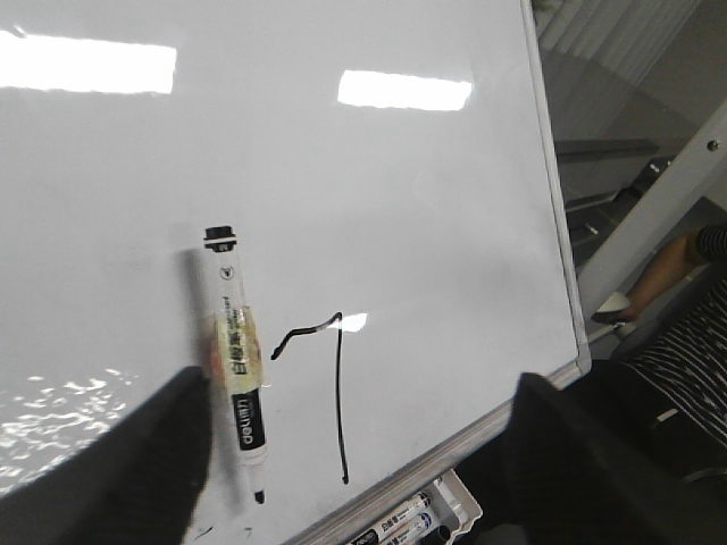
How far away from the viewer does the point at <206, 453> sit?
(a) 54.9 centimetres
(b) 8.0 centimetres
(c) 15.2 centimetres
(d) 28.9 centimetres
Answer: (b)
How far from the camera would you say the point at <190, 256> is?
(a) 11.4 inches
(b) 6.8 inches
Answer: (a)
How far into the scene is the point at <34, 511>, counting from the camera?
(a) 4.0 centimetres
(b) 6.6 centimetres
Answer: (b)
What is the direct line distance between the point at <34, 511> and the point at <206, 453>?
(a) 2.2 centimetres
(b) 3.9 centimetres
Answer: (a)
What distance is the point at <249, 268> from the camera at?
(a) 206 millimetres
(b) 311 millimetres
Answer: (b)
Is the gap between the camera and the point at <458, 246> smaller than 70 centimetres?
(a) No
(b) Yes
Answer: (b)
